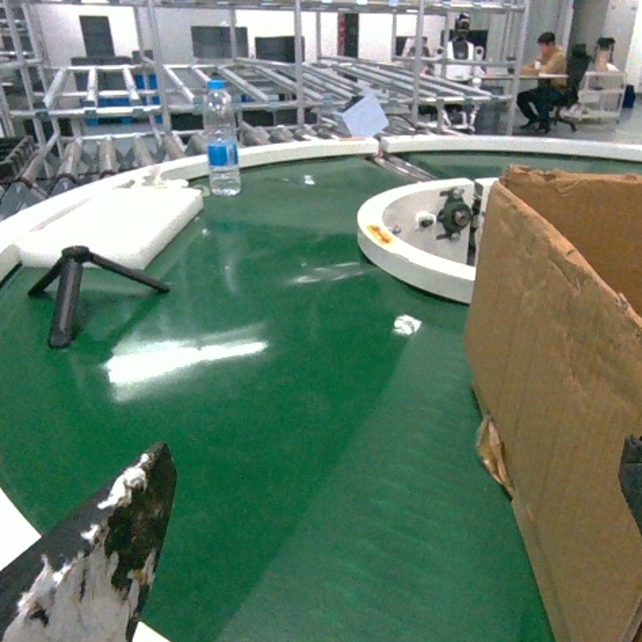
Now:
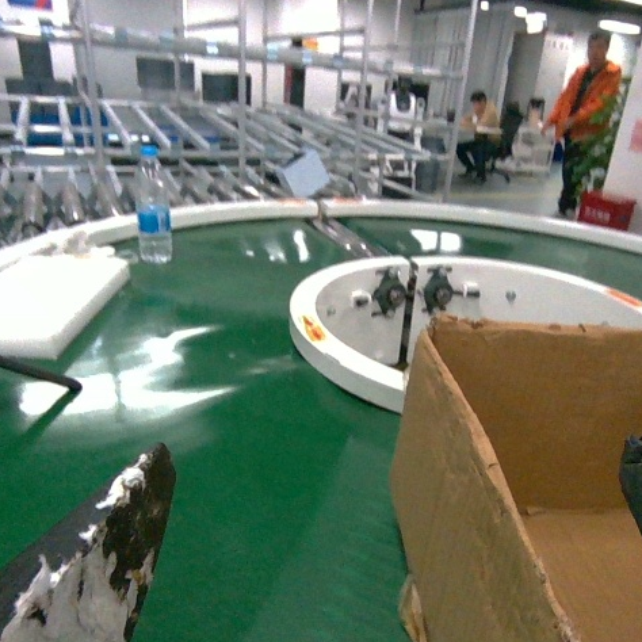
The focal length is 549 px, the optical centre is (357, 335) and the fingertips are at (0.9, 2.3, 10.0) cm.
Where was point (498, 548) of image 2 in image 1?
[578, 317]
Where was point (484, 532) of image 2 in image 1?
[563, 316]
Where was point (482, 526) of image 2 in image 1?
[562, 310]
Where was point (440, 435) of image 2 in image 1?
[516, 262]
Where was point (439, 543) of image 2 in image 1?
[516, 364]
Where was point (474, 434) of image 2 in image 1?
[551, 237]
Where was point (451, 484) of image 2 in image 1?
[528, 299]
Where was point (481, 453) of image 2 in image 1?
[559, 247]
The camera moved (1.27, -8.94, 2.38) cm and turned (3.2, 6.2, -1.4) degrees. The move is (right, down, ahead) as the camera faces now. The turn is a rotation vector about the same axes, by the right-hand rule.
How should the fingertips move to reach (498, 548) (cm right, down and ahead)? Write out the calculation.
In image 1: (578, 317)
Lens distortion: small
Corrected for the turn = (578, 317) rotated by (-3.2, -6.2, 1.4) degrees = (512, 352)
Shift in y = 352 - 548 = -196 px
Pixels from centre = 352 - 335 = 17 px
Depth = (focal length * move down - pixels from centre * move ahead) / shift = (549 * (-8.94) - 17 * 2.38) / (-196) = (-4908.06 - 40.46) / (-196) = -4948.52 / (-196) = 25.2 cm
Right of the camera = (x - centre x) * depth / focal length = (498 - 357) * 25.2 / 549 = 6.5 cm
Down from the camera = (y - centre y) * depth / focal length = (548 - 335) * 25.2 / 549 = 9.8 cm
From the fingertips = (right, down, depth) - fingertips = (6.5, 9.8, 25.2) - (0.9, 2.3, 10.0) = (5.6, 7.5, 15.2) cm
Between the fingers? no
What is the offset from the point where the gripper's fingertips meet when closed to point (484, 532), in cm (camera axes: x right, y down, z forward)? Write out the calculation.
In image 1: (563, 316)
Lens distortion: small
Corrected for the turn = (563, 316) rotated by (-3.2, -6.2, 1.4) degrees = (498, 351)
Shift in y = 351 - 532 = -181 px
Pixels from centre = 351 - 335 = 16 px
Depth = (focal length * move down - pixels from centre * move ahead) / shift = (549 * (-8.94) - 16 * 2.38) / (-181) = (-4908.06 - 38.08) / (-181) = -4946.14 / (-181) = 27.3 cm
Right of the camera = (x - centre x) * depth / focal length = (484 - 357) * 27.3 / 549 = 6.3 cm
Down from the camera = (y - centre y) * depth / focal length = (532 - 335) * 27.3 / 549 = 9.8 cm
From the fingertips = (right, down, depth) - fingertips = (6.3, 9.8, 27.3) - (0.9, 2.3, 10.0) = (5.4, 7.5, 17.3) cm
Between the fingers? no
